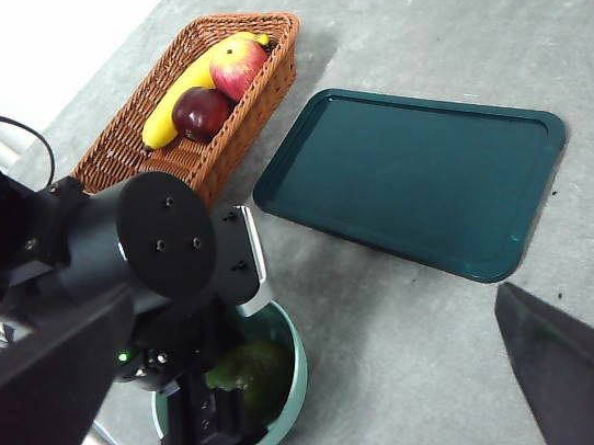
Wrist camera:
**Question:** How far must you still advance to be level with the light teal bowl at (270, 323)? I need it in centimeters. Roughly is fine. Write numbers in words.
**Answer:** twenty-one centimetres

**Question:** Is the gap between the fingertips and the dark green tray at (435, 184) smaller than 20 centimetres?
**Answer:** no

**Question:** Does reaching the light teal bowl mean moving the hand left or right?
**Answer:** left

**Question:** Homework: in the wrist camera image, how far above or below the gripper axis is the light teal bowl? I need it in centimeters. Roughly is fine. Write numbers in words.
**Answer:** seventeen centimetres down

